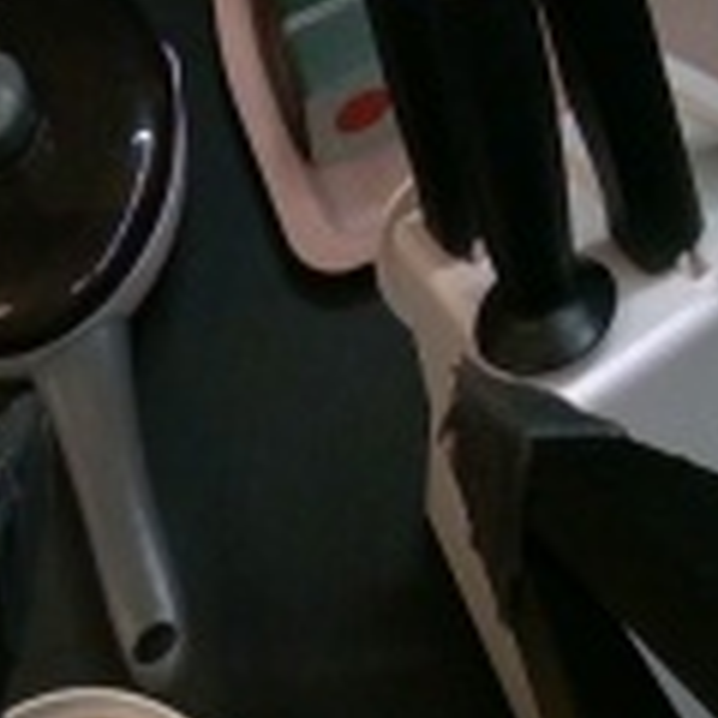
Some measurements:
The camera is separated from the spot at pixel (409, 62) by 0.188 metres.
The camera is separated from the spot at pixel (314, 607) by 0.308 metres.
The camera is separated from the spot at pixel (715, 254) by 0.180 metres.
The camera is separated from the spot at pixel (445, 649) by 0.303 metres.
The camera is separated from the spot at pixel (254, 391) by 0.332 metres.
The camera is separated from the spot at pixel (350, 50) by 0.324 metres.
